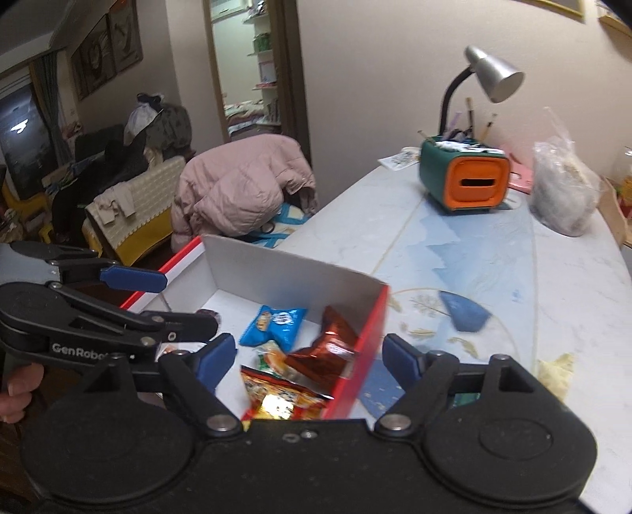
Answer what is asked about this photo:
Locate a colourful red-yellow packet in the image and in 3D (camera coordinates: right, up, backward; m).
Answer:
(281, 395), at (-0.028, -0.120, -0.261)

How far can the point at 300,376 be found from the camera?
0.32 meters

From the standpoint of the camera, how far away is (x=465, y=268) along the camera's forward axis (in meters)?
0.47

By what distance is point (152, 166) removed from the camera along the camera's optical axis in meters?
1.59

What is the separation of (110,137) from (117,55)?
81.7 centimetres

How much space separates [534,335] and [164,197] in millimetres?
1876

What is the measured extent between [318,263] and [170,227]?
1692mm

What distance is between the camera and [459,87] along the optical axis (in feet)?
2.58

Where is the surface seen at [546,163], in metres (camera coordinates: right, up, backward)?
(0.555, 0.248, -0.491)

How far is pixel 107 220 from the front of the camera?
1329mm

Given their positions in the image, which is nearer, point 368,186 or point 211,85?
point 368,186

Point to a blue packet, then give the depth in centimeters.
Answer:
(273, 322), 36.4 centimeters

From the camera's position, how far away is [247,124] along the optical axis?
315.8 cm

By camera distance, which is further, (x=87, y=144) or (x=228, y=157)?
(x=87, y=144)

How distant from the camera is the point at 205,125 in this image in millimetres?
1825

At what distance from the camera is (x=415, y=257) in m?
0.50

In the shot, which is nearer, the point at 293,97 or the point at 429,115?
the point at 429,115

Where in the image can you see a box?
[369,336]

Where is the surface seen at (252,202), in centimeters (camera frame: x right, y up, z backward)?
(-19.3, 22.3, -94.8)

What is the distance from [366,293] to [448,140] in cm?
46.6

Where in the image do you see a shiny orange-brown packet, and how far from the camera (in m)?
(330,346), 0.303 m
